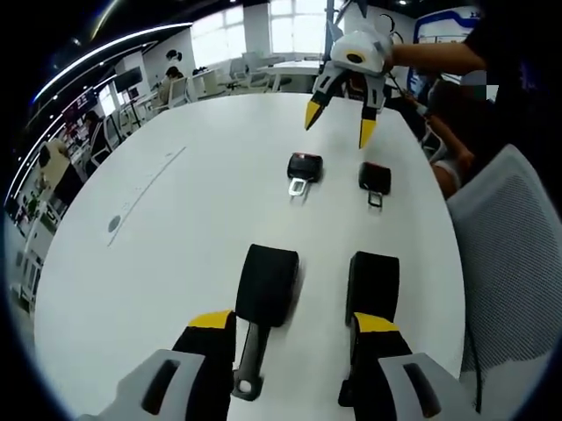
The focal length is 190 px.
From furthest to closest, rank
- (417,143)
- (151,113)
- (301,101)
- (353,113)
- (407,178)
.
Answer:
(151,113), (301,101), (353,113), (417,143), (407,178)

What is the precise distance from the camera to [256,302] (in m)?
0.156

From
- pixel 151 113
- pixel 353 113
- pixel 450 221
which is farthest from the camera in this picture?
pixel 151 113

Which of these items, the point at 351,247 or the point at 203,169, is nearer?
the point at 351,247

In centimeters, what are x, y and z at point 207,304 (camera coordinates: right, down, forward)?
(-9.0, 8.9, 17.7)

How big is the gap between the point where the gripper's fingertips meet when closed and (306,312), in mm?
66

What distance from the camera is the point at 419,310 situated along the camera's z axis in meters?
0.161

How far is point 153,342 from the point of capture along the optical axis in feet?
0.472

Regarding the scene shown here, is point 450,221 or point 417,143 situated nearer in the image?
point 450,221

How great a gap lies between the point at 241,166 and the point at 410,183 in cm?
30.2

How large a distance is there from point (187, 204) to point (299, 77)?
217.7cm

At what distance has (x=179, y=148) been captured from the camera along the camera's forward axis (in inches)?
14.66

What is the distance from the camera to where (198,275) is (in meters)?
0.196

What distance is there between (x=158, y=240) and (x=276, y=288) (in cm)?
19.6

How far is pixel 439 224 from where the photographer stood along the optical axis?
8.82 inches

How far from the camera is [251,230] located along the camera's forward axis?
23.0cm

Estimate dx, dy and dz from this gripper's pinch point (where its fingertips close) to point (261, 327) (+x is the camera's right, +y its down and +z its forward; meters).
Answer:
(-0.031, 0.041, 0.042)

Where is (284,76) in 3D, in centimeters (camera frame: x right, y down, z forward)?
(-6.6, -172.6, 166.7)

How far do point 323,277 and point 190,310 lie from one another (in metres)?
0.155

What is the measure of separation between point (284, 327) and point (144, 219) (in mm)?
282

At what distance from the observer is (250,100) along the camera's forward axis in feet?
1.811

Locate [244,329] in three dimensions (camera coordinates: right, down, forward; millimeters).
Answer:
(-46, 106, 163)

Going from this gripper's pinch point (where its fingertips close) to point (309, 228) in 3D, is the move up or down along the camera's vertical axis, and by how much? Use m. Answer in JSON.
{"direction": "up", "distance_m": 0.053}

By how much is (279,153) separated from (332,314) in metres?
0.278

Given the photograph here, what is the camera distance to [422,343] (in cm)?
13.8

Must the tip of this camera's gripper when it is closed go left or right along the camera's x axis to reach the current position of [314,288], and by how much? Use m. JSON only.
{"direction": "right", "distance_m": 0.023}

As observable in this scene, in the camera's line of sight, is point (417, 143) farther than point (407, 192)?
Yes
